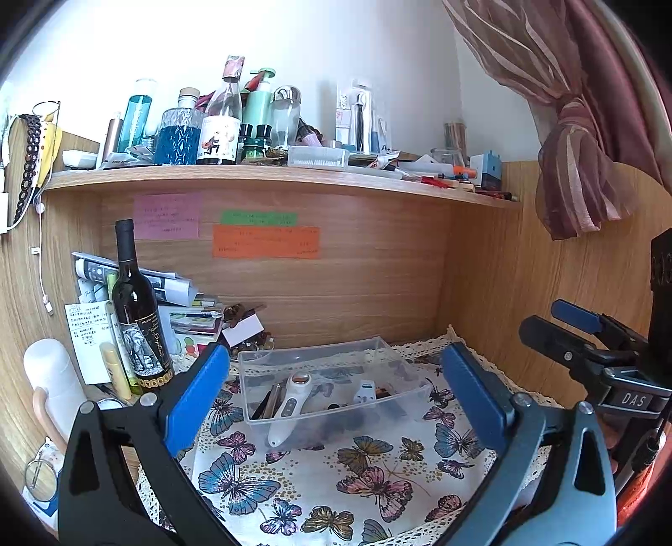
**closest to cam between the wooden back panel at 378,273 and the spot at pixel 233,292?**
The spot at pixel 233,292.

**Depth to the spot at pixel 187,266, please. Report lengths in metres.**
0.448 m.

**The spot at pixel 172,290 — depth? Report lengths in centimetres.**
33.6 cm.

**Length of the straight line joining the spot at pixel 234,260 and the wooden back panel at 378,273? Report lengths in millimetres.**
307 mm.

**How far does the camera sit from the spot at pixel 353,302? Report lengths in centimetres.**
56.9 cm.

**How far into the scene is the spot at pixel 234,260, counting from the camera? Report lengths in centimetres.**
47.5 cm.

